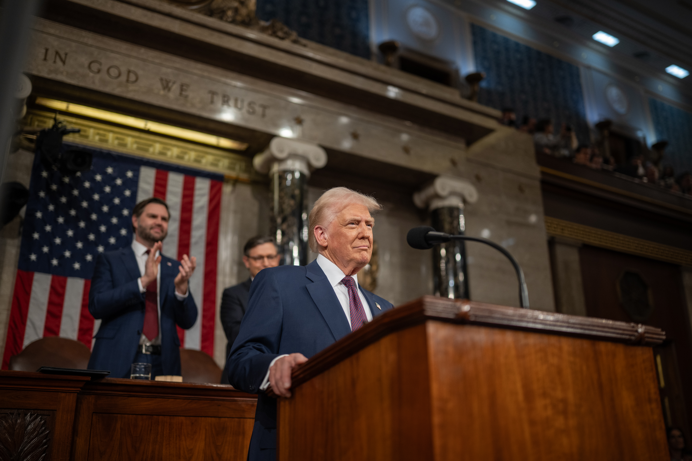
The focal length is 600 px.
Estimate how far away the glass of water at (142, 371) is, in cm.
310.9
